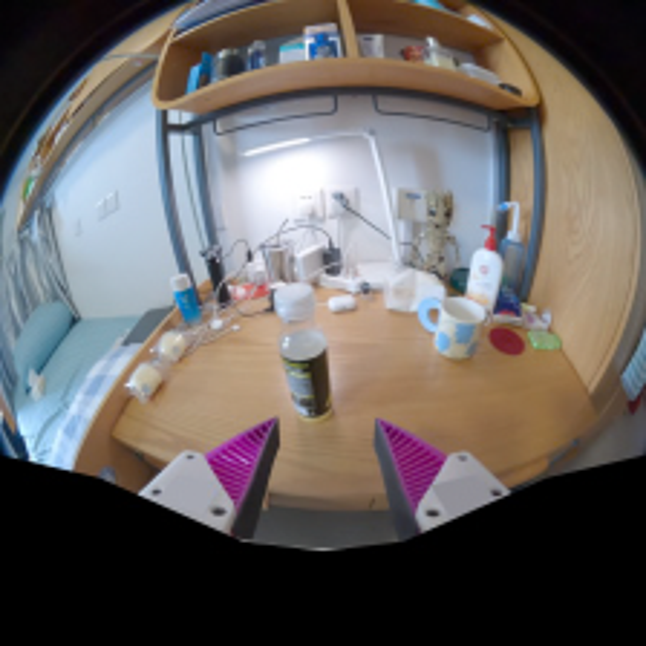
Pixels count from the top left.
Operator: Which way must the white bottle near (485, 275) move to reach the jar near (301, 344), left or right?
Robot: left
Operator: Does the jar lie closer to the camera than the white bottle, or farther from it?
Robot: closer
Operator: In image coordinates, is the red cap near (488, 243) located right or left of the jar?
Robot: right
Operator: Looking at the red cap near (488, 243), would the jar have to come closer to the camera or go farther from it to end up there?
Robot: farther
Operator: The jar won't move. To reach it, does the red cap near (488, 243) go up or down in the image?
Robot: down
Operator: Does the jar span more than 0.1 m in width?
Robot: No.
